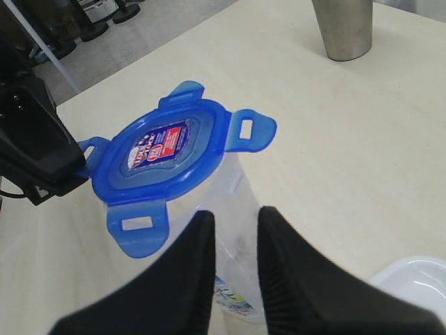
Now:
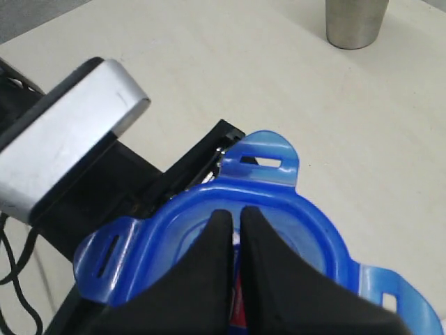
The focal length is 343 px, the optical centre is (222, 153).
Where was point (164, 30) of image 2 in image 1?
[197, 67]
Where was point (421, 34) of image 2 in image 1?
[412, 40]
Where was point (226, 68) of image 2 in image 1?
[242, 88]
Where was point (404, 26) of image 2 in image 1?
[396, 36]
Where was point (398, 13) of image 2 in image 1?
[392, 27]
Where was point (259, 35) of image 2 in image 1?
[271, 60]
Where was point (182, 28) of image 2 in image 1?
[211, 63]
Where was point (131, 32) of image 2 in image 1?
[172, 72]
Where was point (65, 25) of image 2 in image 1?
[125, 73]
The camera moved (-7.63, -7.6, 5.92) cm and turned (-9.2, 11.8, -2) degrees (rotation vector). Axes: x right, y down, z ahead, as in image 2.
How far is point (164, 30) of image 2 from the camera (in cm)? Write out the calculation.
Match in image 1: (197, 67)
Lens distortion: small
Without the rotation = (197, 67) rotated by (9.2, -11.8, 2) degrees = (124, -2)
Disparity in x = 124 − 164 = -40 px
Pixels from centre = 124 − 222 = -98 px
Depth = (focal length × move right − pixels from centre × move ahead) / disparity = (343 × (-7.63) − (-98) × 5.92) / (-40) = (-2617.09 − (-580.16)) / (-40) = -2036.93 / (-40) = 50.9 cm
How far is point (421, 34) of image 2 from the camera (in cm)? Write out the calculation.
Match in image 1: (412, 40)
Lens distortion: small
Without the rotation = (412, 40) rotated by (9.2, -11.8, 2) degrees = (341, -6)
Disparity in x = 341 − 421 = -80 px
Pixels from centre = 341 − 222 = 119 px
Depth = (focal length × move right − pixels from centre × move ahead) / disparity = (343 × (-7.63) − 119 × 5.92) / (-80) = (-2617.09 − 704.48) / (-80) = -3321.57 / (-80) = 41.5 cm
